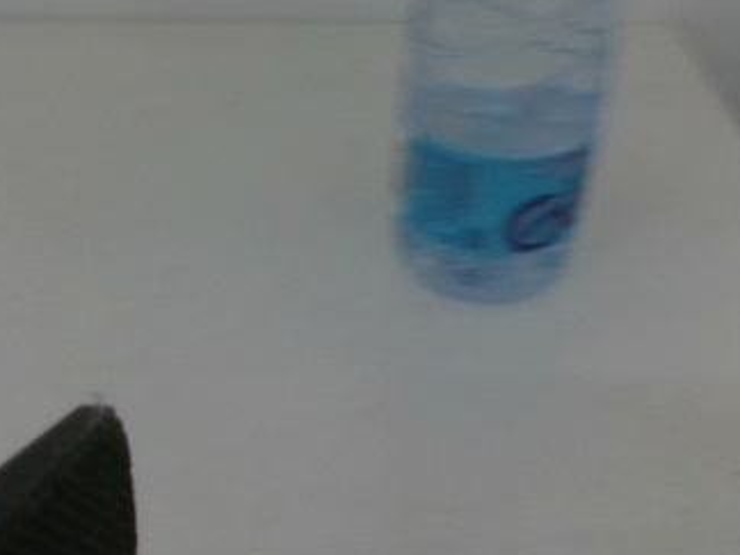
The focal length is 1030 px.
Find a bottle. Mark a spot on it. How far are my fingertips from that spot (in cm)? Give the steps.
Where the fingertips would meet: pixel (447, 483), depth ~ 11.9 cm
Bottle: pixel (510, 71), depth ~ 30.1 cm
Ahead = object depth - fingertip depth = 30.1 - 11.9 = 18.2 cm
Right of the fingertips ~ 2.8 cm
Down from the fingertips ~ -7.1 cm
Straight-line distance = sqrt(ahead**2 + right**2 + down**2) = sqrt(18.2**2 + 2.8**2 + (-7.1)**2) = 19.7 cm
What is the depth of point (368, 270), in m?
0.37
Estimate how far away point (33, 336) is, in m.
0.33
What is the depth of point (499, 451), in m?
0.30
